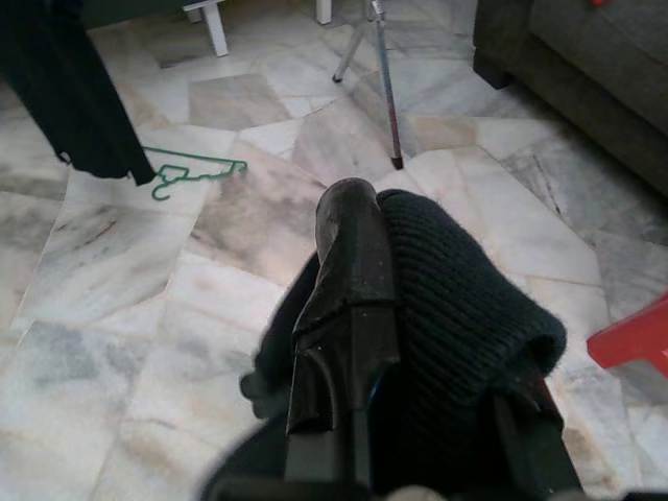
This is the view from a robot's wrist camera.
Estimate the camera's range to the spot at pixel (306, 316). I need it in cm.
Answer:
6.8 cm
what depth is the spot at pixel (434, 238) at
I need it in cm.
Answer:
7.2 cm
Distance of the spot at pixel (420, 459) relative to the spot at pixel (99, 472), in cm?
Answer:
86.5 cm
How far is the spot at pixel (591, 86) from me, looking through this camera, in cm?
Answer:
99.0 cm
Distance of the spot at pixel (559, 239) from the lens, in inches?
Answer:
39.5 in
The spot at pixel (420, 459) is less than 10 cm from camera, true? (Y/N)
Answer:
Y
